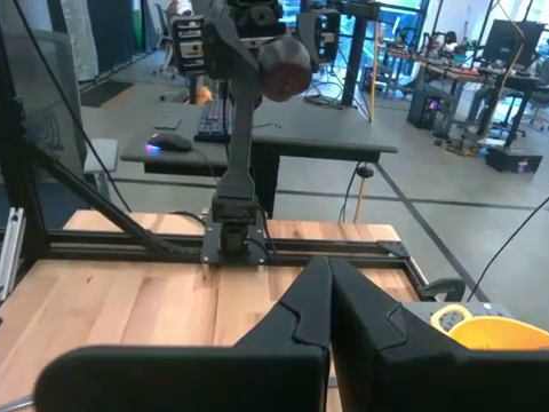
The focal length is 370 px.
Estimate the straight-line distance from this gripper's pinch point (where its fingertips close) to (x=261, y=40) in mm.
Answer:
351

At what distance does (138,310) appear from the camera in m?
0.625

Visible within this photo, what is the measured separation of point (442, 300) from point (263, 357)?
2.498 feet

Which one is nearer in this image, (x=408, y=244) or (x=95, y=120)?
(x=408, y=244)

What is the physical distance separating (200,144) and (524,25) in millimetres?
4136

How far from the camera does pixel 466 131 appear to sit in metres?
4.517

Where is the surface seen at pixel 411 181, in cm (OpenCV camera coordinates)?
(132.2, -23.7, 350.2)

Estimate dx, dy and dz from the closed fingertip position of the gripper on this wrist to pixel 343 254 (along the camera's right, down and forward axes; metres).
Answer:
(0.135, 0.087, 0.696)

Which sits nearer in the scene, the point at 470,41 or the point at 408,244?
the point at 408,244

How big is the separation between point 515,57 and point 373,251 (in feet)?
13.268

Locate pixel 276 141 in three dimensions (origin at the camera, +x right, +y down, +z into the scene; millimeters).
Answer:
(7, -179, 1033)

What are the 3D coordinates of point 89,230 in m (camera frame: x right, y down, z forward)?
(-0.375, 0.050, 0.777)

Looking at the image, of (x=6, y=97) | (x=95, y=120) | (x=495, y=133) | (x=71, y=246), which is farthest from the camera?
(x=495, y=133)

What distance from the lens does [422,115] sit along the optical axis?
511.8 cm

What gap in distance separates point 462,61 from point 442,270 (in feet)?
12.267

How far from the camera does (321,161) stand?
12.111ft

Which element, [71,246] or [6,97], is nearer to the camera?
[6,97]

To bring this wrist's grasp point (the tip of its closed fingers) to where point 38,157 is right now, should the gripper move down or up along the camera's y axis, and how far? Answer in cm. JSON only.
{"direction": "up", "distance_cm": 9.8}

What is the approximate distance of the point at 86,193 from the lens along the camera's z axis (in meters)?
0.660

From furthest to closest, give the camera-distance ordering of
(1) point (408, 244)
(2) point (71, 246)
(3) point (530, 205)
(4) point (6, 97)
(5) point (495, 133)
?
(5) point (495, 133)
(3) point (530, 205)
(1) point (408, 244)
(2) point (71, 246)
(4) point (6, 97)

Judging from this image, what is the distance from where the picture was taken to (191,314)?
62.7cm

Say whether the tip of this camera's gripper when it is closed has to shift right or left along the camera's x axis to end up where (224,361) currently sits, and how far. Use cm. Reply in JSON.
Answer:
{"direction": "left", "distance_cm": 2.2}

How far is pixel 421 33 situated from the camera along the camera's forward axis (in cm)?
516.0

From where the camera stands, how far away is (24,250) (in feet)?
2.263

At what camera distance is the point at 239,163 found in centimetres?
71.2

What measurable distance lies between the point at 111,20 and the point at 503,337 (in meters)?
6.508

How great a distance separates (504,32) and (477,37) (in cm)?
116.7
